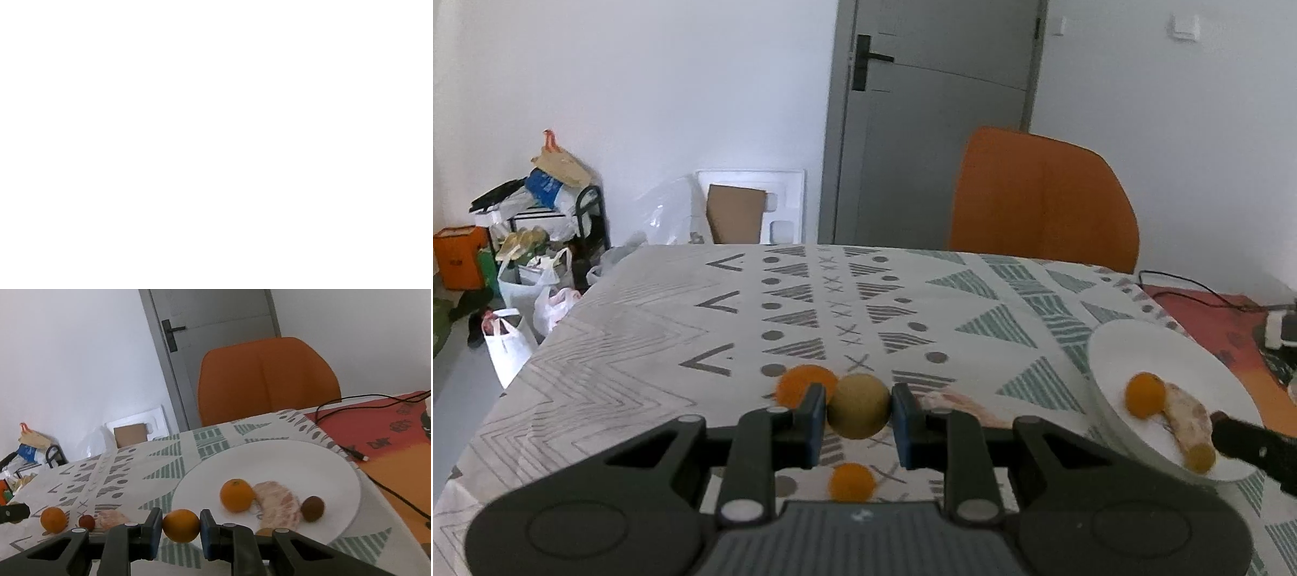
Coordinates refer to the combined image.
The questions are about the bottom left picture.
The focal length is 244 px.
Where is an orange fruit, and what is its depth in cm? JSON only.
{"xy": [180, 525], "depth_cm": 11.9}
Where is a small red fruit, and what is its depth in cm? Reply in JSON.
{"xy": [86, 521], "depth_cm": 30.8}
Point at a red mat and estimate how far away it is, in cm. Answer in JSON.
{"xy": [387, 435], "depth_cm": 31.4}
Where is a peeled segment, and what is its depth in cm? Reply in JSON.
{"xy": [279, 502], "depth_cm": 23.6}
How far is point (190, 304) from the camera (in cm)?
141.4
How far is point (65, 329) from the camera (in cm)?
146.8
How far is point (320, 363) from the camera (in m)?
0.655
